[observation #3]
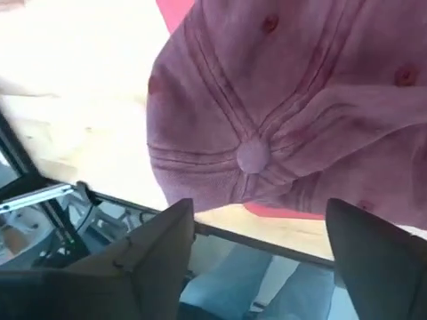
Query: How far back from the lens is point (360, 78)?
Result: 0.113 m
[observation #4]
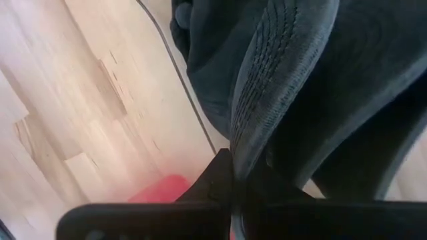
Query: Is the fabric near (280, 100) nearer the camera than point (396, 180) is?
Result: Yes
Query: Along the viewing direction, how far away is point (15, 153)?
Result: 0.327 m
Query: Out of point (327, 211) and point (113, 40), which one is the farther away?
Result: Point (113, 40)
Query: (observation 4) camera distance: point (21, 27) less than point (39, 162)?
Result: Yes
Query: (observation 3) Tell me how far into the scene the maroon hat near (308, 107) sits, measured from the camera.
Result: 0.119 m
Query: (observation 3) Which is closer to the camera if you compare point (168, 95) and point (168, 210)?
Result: Point (168, 210)
